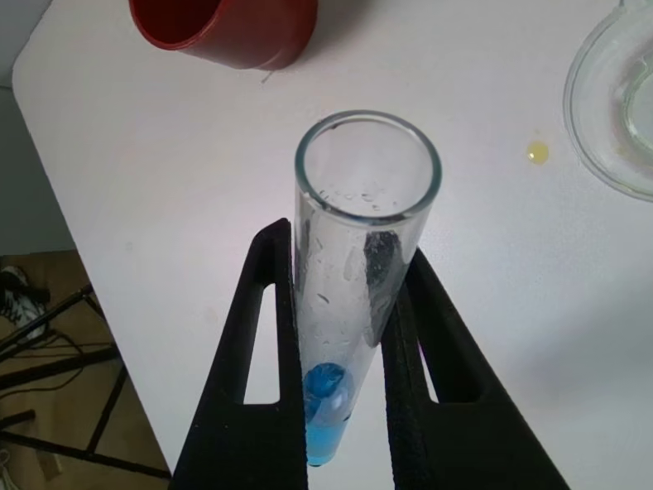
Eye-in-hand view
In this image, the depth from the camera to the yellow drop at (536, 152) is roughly 0.285 m.
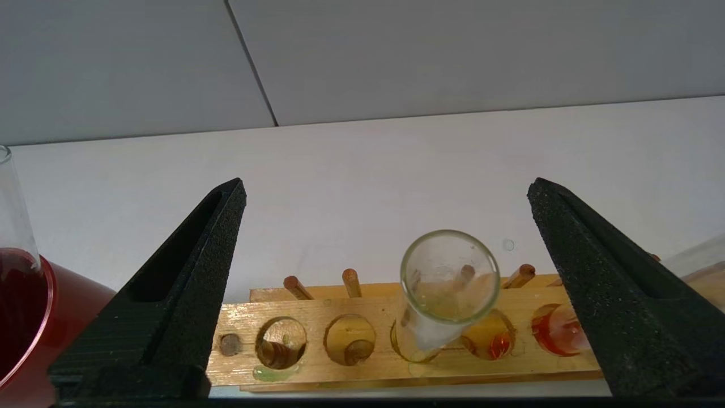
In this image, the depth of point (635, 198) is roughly 0.282 m.
